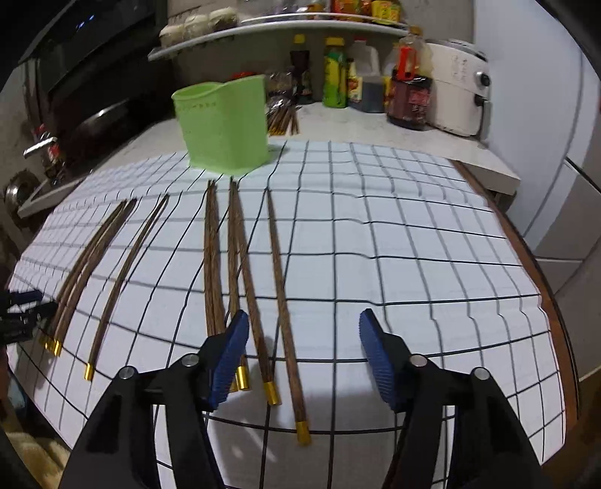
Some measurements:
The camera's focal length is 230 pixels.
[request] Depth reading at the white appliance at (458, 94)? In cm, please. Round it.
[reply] 41
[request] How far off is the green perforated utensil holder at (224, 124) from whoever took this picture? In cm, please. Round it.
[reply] 25
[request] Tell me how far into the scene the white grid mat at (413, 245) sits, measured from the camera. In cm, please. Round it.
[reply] 21
